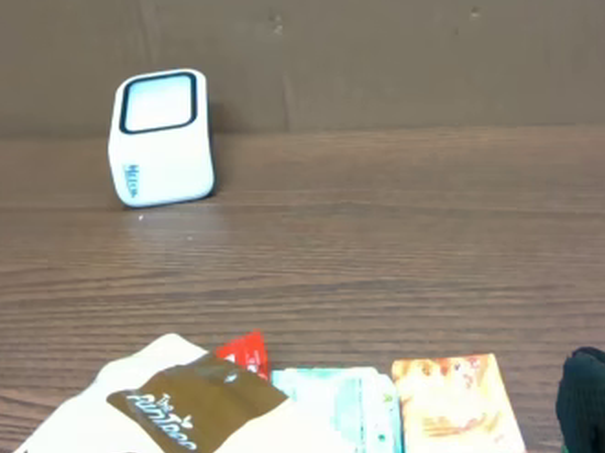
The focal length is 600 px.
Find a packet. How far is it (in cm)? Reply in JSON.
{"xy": [462, 437], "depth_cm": 25.8}
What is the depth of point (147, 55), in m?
0.658
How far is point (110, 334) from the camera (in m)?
0.387
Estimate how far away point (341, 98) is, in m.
0.622
